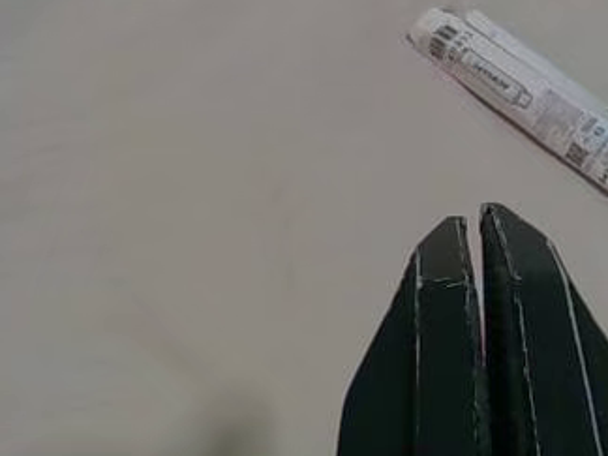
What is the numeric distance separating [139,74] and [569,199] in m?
0.235

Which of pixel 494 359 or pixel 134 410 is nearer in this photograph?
pixel 494 359

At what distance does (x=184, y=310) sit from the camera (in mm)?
343

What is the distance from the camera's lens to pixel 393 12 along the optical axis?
0.415 m

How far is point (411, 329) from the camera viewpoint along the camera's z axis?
0.289 feet

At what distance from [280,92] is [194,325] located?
0.131 m

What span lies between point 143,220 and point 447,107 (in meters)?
0.158

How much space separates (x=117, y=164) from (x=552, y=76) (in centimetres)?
22.2

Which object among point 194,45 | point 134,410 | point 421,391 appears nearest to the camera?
point 421,391

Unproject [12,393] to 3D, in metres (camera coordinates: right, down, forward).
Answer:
(-0.119, 0.067, 0.334)

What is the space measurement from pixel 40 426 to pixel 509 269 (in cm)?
28.1

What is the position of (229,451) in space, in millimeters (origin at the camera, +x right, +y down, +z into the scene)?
(-28, 86, 310)

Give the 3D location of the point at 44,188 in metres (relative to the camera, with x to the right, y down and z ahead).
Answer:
(-0.126, -0.020, 0.385)

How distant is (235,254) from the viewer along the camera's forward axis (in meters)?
0.353

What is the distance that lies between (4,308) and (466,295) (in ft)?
1.008

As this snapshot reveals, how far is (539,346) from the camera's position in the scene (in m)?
0.077

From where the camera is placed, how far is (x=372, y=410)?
76 millimetres

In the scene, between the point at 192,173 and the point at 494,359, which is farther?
the point at 192,173

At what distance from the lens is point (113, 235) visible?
36.7 centimetres

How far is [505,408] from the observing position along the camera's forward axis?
7.6cm

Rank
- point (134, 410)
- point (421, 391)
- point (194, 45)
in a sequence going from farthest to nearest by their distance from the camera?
point (194, 45), point (134, 410), point (421, 391)

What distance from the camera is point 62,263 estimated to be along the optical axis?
14.25 inches

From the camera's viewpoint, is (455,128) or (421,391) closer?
(421,391)
